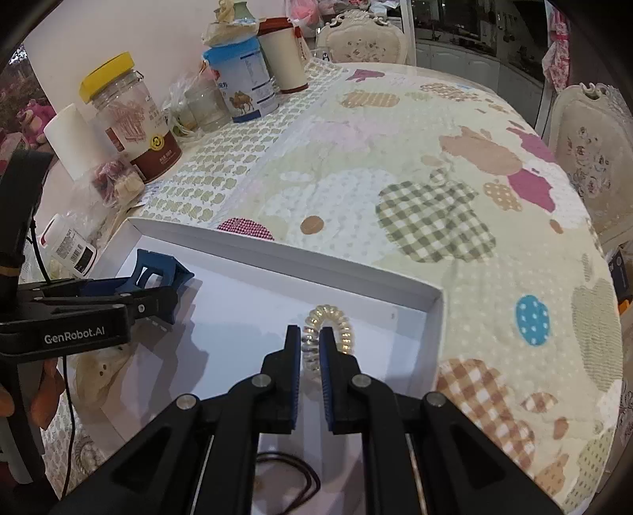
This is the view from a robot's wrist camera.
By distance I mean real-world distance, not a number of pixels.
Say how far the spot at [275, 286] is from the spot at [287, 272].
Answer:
roughly 13 mm
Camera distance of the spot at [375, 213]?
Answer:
The spot at [375, 213] sits about 202 mm away.
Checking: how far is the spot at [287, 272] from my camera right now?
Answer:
180 mm.
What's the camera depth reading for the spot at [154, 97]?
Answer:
Depth: 379 mm.
